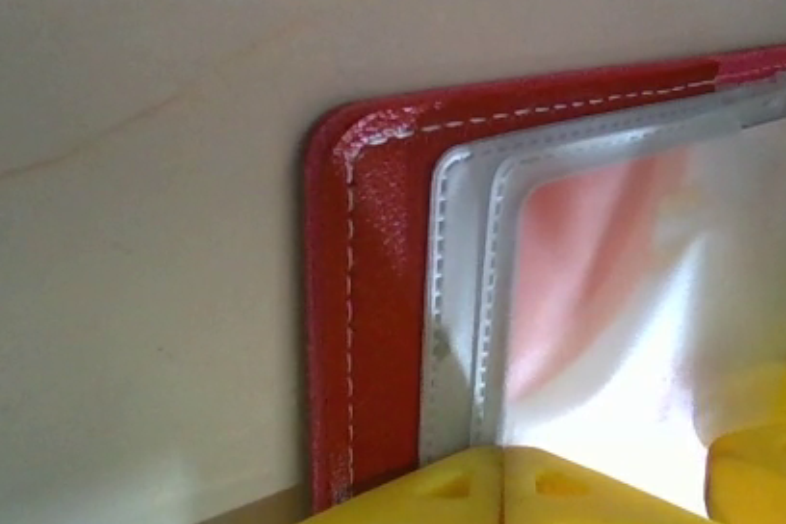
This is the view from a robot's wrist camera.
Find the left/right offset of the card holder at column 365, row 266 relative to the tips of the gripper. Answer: 1.3 centimeters to the left, roughly.
